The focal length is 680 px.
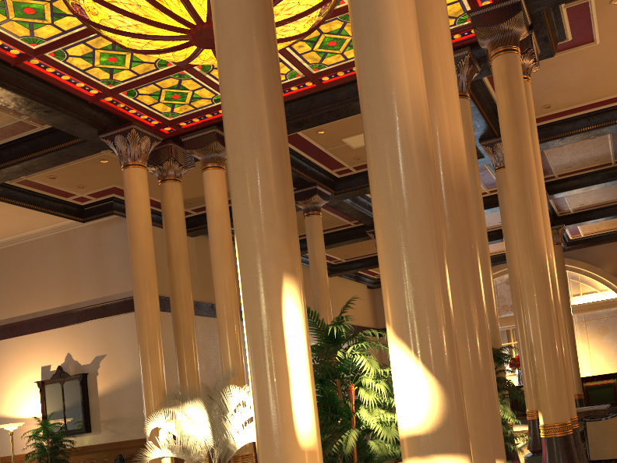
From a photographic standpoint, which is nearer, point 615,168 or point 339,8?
point 339,8

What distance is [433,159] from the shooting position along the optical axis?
3523 millimetres

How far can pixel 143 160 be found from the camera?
35.4ft

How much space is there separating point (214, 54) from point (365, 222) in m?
9.12

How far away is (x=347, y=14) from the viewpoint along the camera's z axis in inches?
350

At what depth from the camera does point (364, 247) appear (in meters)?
21.0

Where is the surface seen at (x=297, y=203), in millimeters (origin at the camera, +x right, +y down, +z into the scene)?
(-200, -548, 14136)

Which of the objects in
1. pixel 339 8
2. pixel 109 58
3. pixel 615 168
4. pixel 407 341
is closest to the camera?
pixel 407 341

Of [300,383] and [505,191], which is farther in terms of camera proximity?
[505,191]

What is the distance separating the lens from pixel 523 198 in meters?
7.85

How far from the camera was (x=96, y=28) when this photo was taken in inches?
331

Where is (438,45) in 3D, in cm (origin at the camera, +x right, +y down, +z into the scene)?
(81, -114, 441)

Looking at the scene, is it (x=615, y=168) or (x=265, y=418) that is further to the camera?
(x=615, y=168)

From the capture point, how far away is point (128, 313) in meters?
14.9

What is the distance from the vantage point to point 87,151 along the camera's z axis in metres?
11.4

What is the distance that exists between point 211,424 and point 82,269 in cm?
714

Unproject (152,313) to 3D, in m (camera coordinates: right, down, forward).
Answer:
(-2.24, 1.21, 10.11)

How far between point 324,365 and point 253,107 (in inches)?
59.2

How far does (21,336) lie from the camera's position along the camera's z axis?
16.1m

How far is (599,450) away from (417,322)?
8.61 metres

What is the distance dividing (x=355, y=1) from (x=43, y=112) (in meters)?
7.38

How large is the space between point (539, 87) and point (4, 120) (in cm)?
822

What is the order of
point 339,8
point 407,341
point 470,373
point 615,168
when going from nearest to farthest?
point 407,341 < point 470,373 < point 339,8 < point 615,168
